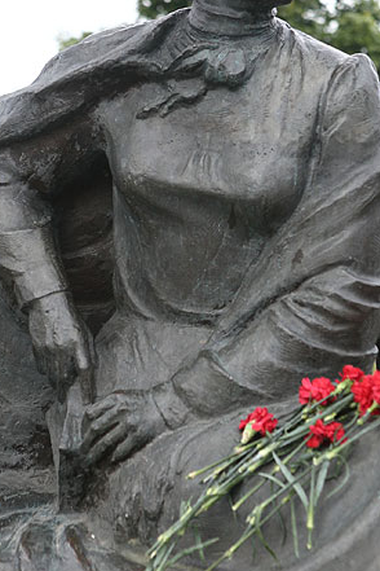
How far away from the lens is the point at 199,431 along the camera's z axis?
8.79 ft

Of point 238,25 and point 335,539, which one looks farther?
point 238,25

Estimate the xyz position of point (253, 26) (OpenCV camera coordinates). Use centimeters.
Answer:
(19, -76, 292)

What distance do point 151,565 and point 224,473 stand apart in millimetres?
280

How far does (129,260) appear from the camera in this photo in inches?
121

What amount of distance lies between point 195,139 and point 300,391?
0.80m

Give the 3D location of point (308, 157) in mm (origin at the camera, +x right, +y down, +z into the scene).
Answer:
(333, -361, 2808)

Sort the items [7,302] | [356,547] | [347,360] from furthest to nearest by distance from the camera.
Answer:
[7,302] → [347,360] → [356,547]

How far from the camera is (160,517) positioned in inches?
104

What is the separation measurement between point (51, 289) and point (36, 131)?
49cm

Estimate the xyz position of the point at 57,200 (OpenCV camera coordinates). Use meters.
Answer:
(-0.42, -0.27, 3.22)

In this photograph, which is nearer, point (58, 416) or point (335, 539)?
point (335, 539)

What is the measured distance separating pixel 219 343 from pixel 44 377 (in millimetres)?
811

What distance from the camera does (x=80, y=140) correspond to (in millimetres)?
3089

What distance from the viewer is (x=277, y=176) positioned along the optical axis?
2758 mm

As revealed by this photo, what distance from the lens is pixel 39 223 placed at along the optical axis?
3099 mm

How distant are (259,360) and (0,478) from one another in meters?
1.09

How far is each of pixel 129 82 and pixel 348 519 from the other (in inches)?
56.5

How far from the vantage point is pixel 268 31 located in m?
2.93

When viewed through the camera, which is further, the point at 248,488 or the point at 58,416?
the point at 58,416

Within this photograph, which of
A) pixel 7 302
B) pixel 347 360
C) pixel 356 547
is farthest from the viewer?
pixel 7 302

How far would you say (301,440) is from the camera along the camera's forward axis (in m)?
2.53

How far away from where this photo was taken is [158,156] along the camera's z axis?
2.87 metres
